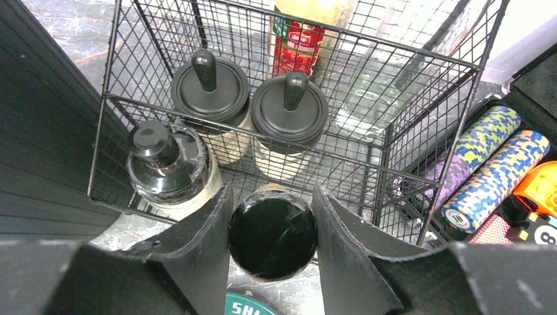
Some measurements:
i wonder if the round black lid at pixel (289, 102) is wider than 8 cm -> no
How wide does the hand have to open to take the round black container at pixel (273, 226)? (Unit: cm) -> 4.0 cm
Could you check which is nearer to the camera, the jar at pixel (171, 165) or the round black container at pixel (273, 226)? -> the round black container
